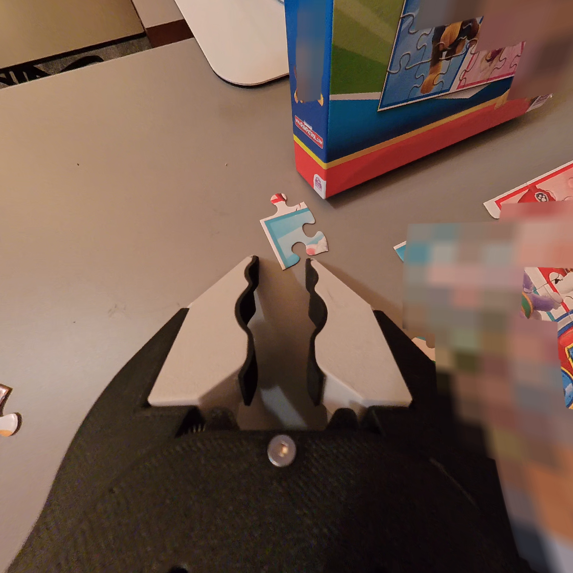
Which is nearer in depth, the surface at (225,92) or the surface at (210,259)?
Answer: In this photo, of the surface at (225,92) and the surface at (210,259), the one closer to the camera is the surface at (210,259).
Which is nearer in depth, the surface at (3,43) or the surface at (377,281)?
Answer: In this photo, of the surface at (3,43) and the surface at (377,281), the one closer to the camera is the surface at (377,281).
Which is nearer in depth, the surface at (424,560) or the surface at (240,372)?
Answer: In this photo, of the surface at (424,560) and the surface at (240,372), the one closer to the camera is the surface at (424,560).
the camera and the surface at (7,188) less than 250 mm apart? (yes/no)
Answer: yes
